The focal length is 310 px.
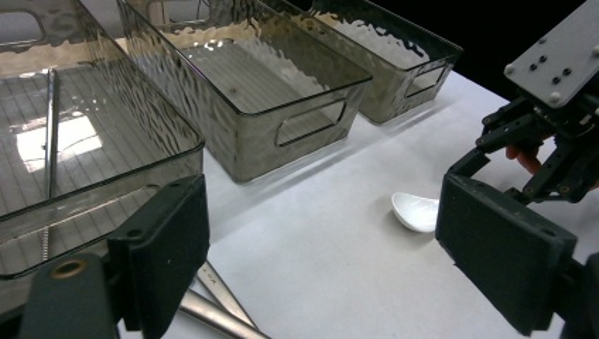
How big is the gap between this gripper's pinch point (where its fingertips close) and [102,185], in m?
0.118

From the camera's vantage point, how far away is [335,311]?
0.690 ft

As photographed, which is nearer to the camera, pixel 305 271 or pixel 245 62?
pixel 305 271

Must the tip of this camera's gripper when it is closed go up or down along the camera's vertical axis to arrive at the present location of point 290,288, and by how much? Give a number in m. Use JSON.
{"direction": "down", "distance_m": 0.076}

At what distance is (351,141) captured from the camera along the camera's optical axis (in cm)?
34.6

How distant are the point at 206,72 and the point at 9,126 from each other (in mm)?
200

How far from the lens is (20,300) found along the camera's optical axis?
0.169m

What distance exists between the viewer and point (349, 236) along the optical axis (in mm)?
256

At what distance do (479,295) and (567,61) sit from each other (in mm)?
182

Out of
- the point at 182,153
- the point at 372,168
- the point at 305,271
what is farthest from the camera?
the point at 372,168

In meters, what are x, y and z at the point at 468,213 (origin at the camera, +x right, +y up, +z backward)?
(0.044, -0.011, -0.079)

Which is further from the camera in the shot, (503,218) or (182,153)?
(182,153)

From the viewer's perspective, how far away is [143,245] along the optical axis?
0.204 feet

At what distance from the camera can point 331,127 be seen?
1.011 ft

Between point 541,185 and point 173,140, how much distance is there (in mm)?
290

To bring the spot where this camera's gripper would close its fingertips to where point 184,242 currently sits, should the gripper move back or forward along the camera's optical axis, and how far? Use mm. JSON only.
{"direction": "back", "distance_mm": 33}

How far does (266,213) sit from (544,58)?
240 millimetres

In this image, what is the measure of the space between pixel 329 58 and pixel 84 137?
251 millimetres

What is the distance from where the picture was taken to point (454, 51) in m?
0.416

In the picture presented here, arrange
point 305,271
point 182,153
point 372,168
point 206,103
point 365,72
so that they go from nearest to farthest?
1. point 182,153
2. point 305,271
3. point 206,103
4. point 365,72
5. point 372,168

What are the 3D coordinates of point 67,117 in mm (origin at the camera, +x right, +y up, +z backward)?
(-218, 49, -285)

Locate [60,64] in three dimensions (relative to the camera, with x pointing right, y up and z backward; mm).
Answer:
(-262, 116, -333)

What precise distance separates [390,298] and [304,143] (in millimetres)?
152

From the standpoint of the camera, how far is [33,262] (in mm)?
192

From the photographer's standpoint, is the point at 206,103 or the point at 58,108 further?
the point at 58,108

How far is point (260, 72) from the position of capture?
412 mm

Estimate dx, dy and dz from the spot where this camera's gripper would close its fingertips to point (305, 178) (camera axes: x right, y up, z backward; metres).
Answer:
(-0.004, -0.001, -0.179)
